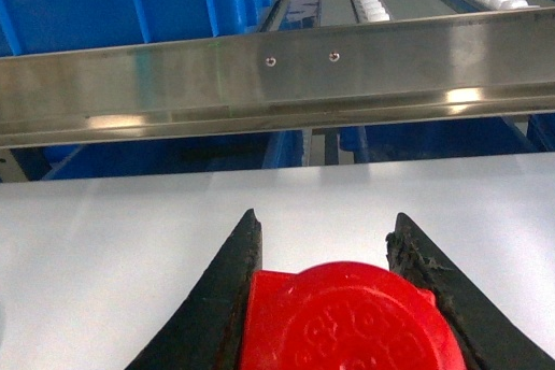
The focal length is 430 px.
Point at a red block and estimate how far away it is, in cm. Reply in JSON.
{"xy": [347, 324], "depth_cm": 6.3}
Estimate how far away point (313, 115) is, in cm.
41.4
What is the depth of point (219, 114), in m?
0.420
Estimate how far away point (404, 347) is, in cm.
6.2
